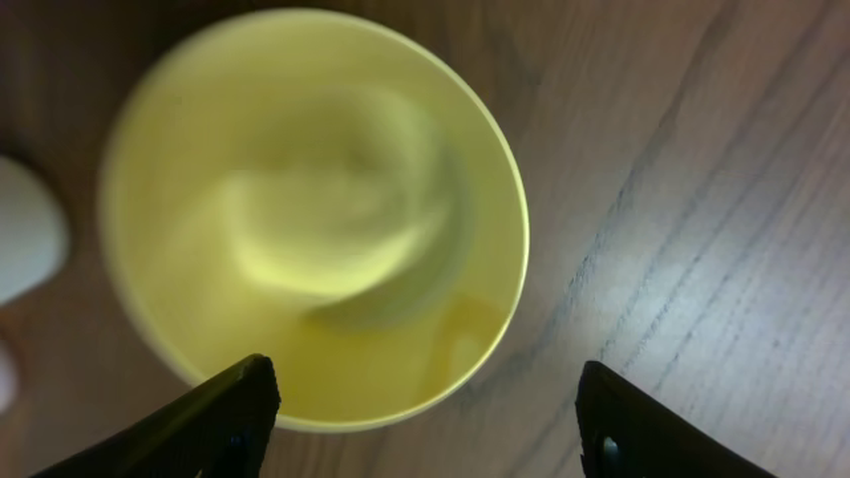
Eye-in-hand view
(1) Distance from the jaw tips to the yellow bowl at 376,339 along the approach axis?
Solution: Estimated 6.1 cm.
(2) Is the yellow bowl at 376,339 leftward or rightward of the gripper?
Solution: Looks like left.
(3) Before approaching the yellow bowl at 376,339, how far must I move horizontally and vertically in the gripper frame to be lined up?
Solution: Shift 1.7 cm to the left and 3.2 cm down.
